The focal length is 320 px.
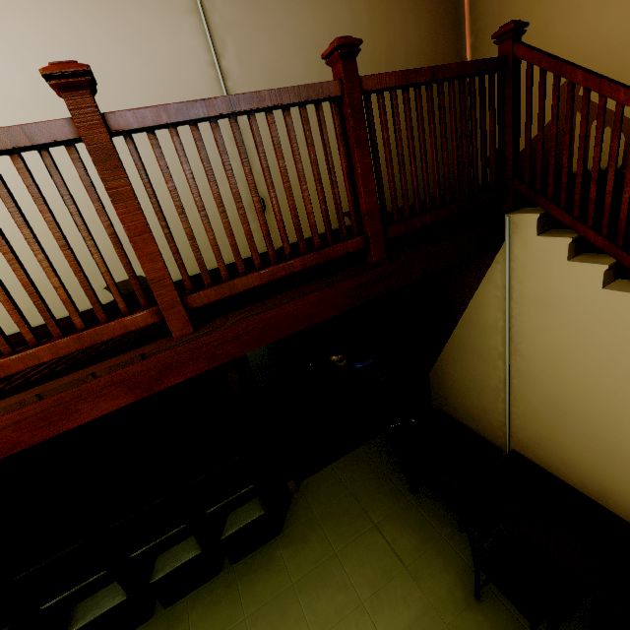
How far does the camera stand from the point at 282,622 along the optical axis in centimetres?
287

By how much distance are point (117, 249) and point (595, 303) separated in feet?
8.65

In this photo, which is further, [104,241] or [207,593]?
[207,593]

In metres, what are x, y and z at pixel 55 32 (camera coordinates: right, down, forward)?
(-1.72, -1.87, 2.09)

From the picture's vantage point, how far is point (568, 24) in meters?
2.68

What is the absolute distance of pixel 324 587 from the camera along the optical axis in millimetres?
3039

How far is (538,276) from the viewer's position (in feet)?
7.16

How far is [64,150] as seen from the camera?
2252 mm

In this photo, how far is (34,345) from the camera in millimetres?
1279

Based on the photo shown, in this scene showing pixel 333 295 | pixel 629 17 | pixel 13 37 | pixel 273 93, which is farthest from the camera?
pixel 629 17

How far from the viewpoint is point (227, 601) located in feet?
10.2

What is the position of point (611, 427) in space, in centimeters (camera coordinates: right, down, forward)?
(201, 76, 213)

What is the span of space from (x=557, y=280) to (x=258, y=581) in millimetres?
3845

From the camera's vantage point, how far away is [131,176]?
2.46 meters

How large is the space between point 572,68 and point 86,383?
2876 mm

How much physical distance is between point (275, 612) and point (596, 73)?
463 cm

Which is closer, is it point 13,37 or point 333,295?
point 333,295

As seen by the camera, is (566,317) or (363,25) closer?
(566,317)

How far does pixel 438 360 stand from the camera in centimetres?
351

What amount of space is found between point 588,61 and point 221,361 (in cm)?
381

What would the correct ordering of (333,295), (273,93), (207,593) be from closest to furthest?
(273,93) → (333,295) → (207,593)

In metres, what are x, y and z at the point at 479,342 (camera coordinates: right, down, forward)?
(1.51, 0.25, 2.88)

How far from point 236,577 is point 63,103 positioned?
4.46 metres
